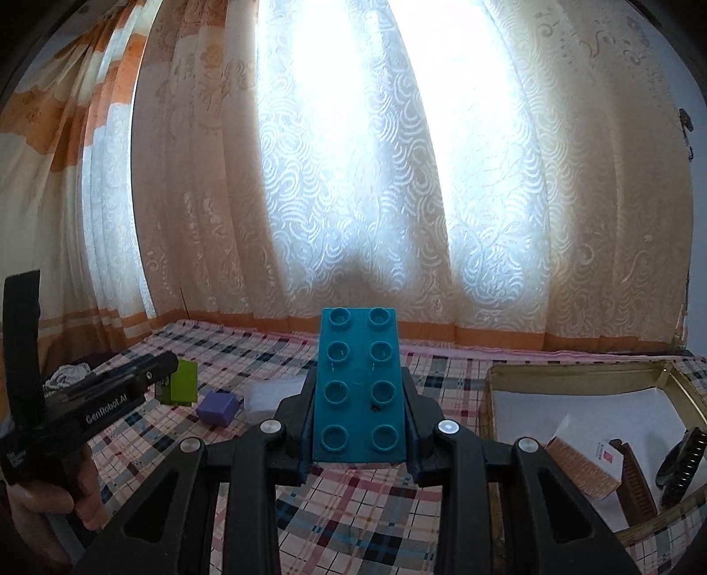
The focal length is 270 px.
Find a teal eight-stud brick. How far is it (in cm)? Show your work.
Pixel: (358, 389)
Edge pixels: (316, 385), (402, 385)
Size in pixels = 402 - 316 = 86 px
True size ~ 3.1 cm
Depth = focal length * true size / size in pixels = 270 * 3.1 / 86 = 9.7 cm
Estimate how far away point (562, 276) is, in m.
0.296
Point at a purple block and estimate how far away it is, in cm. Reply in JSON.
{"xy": [217, 408], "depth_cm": 25.2}
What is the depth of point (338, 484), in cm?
18.9
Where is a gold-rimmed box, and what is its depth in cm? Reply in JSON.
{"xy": [574, 369], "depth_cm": 22.2}
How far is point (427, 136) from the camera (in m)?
0.282
